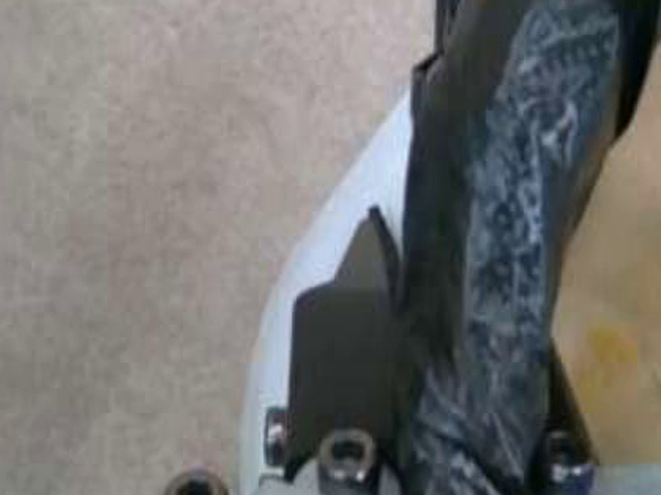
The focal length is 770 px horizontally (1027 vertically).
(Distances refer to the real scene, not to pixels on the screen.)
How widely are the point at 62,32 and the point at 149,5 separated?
0.172ft

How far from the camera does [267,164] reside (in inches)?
18.89

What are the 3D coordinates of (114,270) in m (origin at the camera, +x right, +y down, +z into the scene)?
(-0.120, 0.010, 0.427)

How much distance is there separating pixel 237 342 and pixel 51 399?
0.353 feet

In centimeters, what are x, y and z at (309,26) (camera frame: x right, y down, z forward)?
(-1.3, -10.8, 50.5)

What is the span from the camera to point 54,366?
0.407 metres

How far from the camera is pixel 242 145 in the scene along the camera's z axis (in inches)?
18.61

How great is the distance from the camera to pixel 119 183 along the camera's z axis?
435 millimetres

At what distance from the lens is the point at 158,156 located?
1.469 ft

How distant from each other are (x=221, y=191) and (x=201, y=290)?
47 mm

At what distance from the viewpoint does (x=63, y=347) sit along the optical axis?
1.347ft

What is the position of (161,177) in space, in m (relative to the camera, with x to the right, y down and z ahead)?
(-0.097, -0.030, 0.447)

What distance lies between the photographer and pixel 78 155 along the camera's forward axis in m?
0.426

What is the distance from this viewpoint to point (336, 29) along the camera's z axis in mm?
515

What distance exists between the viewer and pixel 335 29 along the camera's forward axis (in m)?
0.514
